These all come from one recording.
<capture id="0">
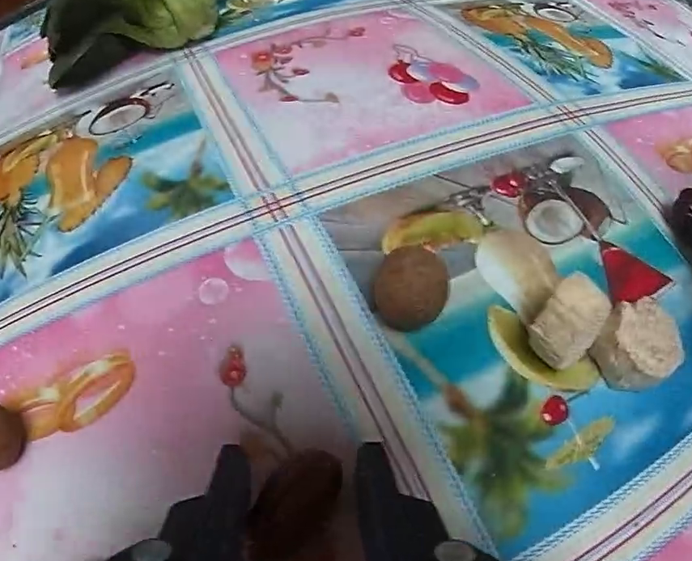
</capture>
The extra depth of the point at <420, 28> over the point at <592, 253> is 3.9 in.
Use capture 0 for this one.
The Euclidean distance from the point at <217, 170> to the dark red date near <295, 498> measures 5.3 in.
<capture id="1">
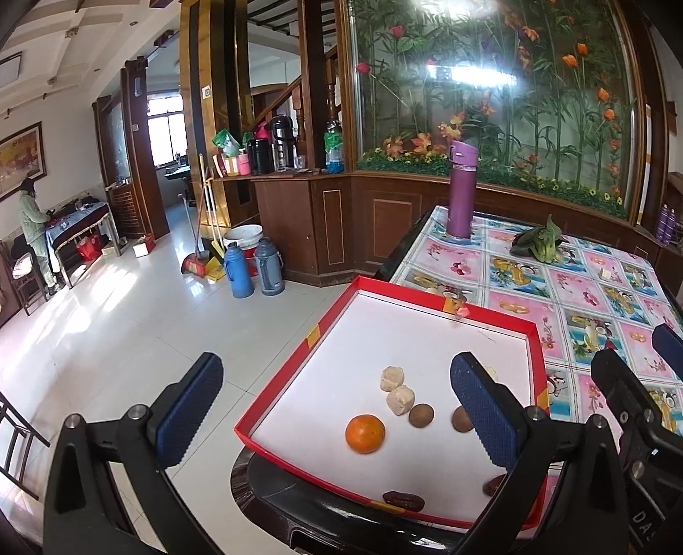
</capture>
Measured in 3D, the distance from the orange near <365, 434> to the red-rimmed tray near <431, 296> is 8.2 in.
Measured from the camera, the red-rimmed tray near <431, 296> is 13.5 in away.
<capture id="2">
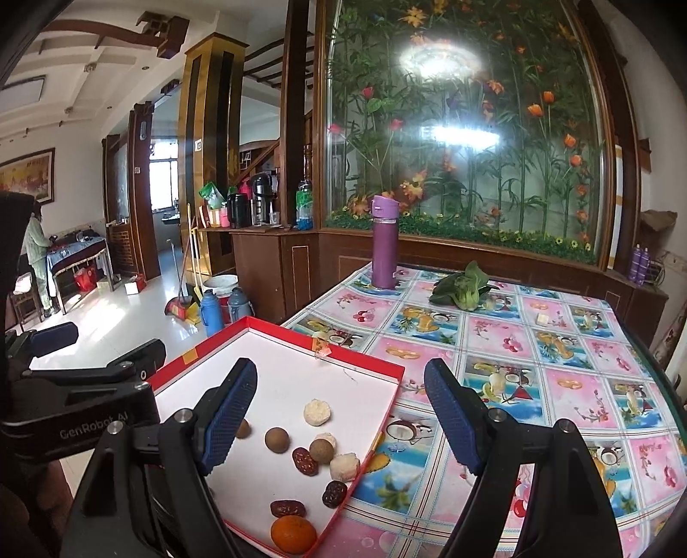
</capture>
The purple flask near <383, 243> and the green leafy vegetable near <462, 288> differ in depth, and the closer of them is the green leafy vegetable.
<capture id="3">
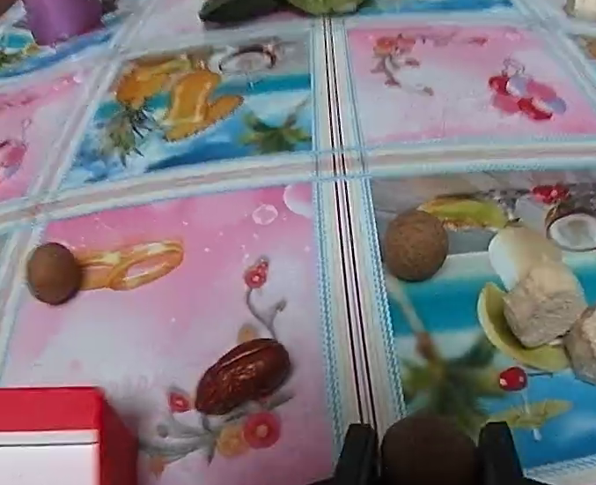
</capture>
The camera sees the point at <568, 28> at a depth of 12.4 in.
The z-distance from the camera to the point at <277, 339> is 6.9 in.
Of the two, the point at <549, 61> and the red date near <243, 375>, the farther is the point at <549, 61>.
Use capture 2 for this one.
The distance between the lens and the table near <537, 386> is 11.3 in.
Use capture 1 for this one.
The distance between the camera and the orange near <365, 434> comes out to 7.3 in.
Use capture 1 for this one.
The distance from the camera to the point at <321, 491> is 6.4 in.
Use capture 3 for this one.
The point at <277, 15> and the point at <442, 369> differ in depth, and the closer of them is the point at <442, 369>.
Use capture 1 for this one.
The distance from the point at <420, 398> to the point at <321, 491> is 5.1 in.
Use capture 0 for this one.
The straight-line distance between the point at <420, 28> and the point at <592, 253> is 6.8 in.
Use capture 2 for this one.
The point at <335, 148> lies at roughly 57.1 in from the camera.
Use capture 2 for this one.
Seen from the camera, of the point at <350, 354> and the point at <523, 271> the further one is the point at <523, 271>.
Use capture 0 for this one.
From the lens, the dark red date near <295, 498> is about 4.3 in away.
